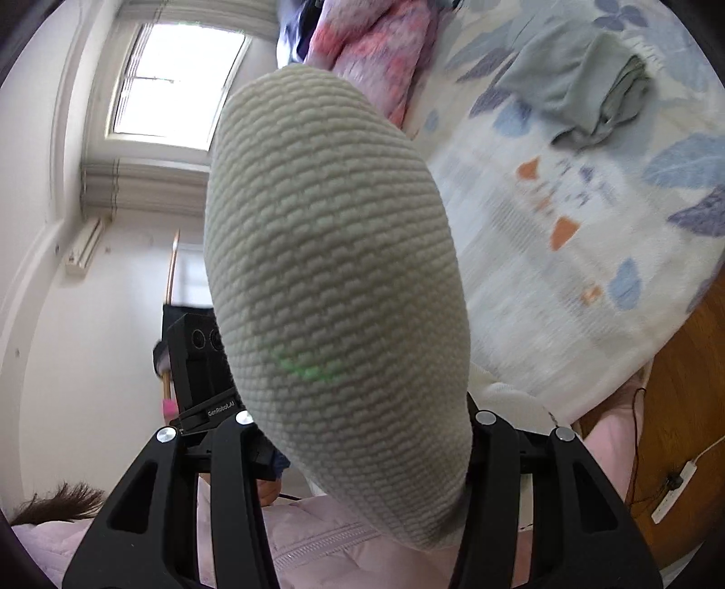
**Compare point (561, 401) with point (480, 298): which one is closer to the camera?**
Point (561, 401)

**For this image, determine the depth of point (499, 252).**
45.9cm

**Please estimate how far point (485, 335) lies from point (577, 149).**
37.9cm

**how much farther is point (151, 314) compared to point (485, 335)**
172.5cm

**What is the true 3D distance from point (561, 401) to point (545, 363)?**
7.0cm

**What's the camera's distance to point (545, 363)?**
37.5cm

